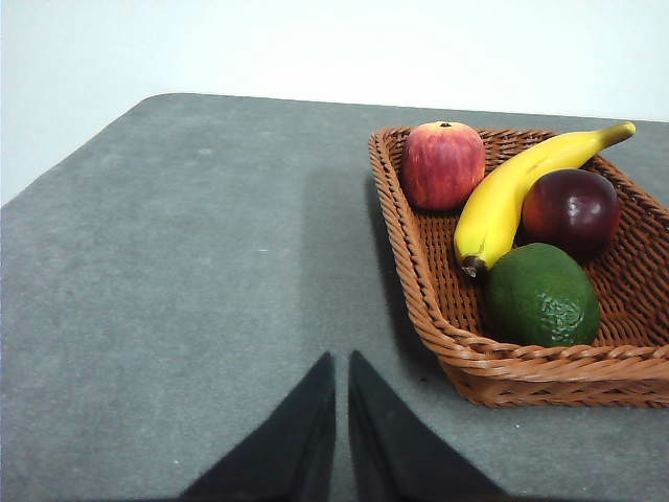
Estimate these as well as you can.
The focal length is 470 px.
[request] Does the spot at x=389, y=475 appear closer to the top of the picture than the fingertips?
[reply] no
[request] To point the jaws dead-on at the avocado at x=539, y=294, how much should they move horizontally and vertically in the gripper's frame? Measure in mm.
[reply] right by 101; down by 37
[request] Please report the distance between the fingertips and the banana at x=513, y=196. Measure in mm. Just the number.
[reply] 273
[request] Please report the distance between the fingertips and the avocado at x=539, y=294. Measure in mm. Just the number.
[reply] 161
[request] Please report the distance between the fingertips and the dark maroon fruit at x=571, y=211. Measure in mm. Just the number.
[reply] 258
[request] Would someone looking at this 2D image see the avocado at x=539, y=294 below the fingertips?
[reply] no
